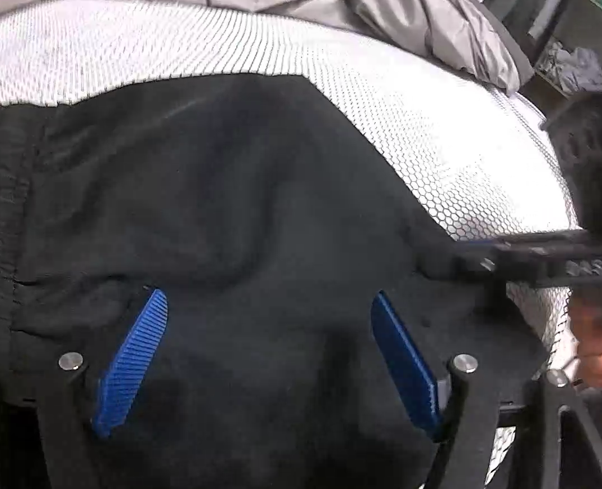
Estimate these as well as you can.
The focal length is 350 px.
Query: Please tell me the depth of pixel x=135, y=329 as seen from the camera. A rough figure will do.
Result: about 9 cm
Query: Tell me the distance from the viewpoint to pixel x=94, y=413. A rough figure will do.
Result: about 6 cm
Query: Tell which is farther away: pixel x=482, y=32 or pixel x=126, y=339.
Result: pixel x=482, y=32
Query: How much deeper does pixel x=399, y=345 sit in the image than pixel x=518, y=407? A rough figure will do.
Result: about 3 cm
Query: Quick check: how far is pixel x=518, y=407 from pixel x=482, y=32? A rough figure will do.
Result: about 76 cm
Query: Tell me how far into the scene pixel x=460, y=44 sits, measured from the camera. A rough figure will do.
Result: about 56 cm
